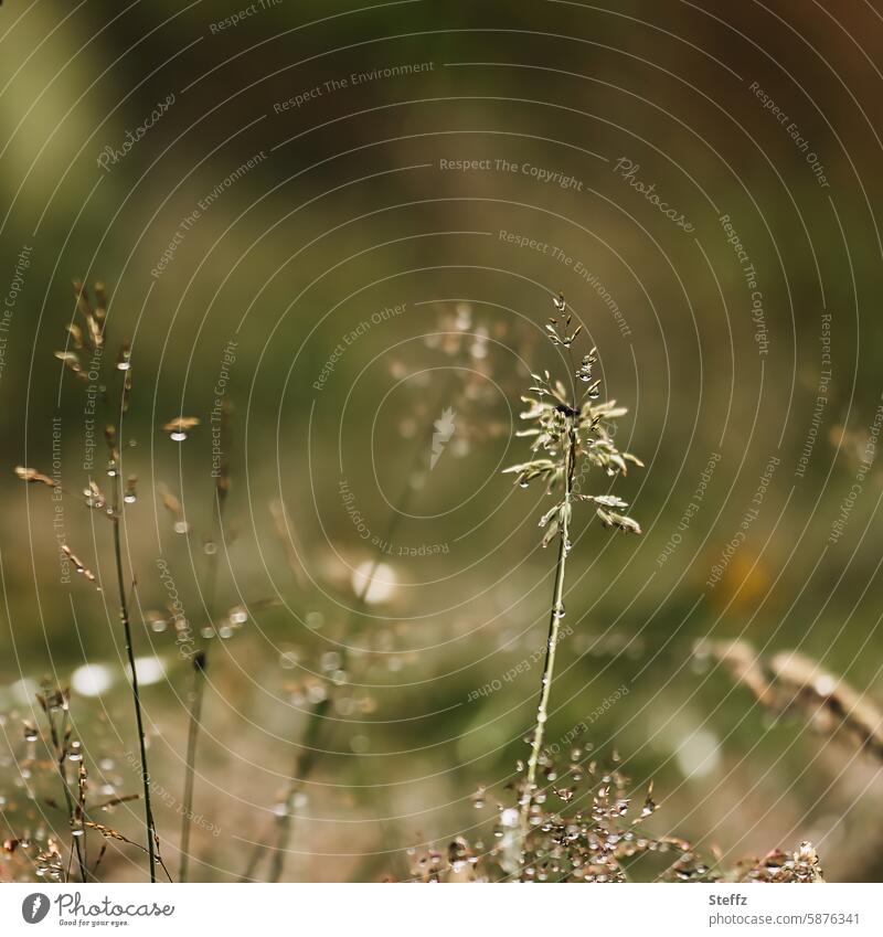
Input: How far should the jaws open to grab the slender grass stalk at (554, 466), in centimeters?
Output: The real-world width of the slender grass stalk at (554, 466) is close to 2.7 cm.
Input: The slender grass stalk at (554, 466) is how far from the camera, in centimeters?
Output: The distance from the camera to the slender grass stalk at (554, 466) is 22.8 cm.
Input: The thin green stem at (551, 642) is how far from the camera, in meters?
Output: In camera coordinates, the thin green stem at (551, 642) has a depth of 0.257 m.
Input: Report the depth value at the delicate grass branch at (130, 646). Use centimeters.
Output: The camera sees the delicate grass branch at (130, 646) at a depth of 22.0 cm.
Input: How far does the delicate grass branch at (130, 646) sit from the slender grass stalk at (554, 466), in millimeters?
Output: The estimated distance from the delicate grass branch at (130, 646) to the slender grass stalk at (554, 466) is 95 mm.
